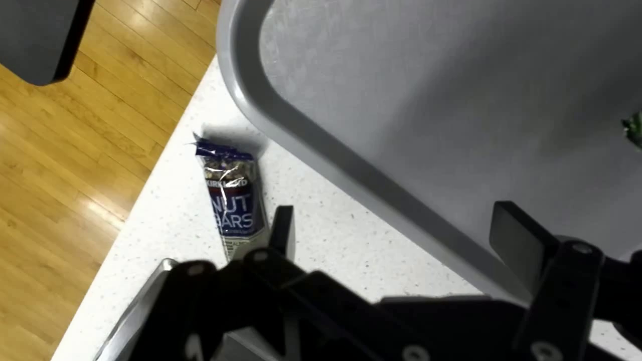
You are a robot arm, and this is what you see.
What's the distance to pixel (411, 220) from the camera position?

Approximately 9.2 inches.

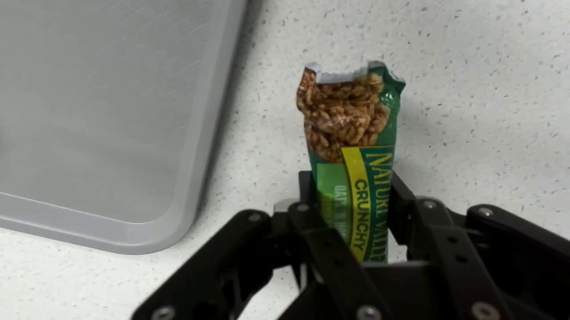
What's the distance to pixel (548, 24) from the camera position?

Approximately 7.9 inches.

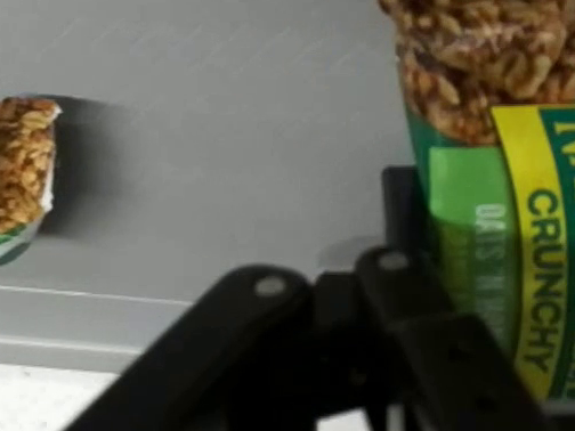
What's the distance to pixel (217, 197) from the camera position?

Approximately 10.6 inches.

